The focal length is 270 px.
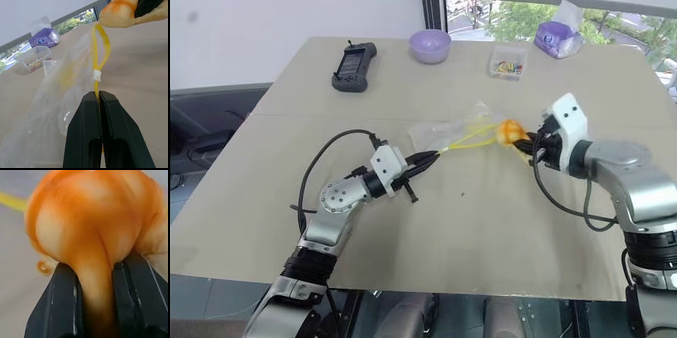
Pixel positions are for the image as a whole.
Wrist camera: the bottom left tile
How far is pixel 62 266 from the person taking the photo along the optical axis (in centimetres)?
7.6

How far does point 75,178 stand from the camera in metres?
0.074

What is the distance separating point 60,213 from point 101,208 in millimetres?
11

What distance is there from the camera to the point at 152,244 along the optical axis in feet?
0.311

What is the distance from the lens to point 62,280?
0.232 feet

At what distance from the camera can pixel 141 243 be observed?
0.089 meters

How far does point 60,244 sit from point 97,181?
0.020m

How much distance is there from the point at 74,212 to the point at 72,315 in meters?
0.026

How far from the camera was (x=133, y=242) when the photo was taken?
0.261 ft

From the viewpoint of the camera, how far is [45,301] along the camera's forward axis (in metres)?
0.067

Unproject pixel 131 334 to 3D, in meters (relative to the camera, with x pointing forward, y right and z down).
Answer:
(0.062, 0.011, 0.018)

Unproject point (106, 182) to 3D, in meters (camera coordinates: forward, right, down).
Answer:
(0.073, 0.006, -0.020)

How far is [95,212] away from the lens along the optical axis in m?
0.070
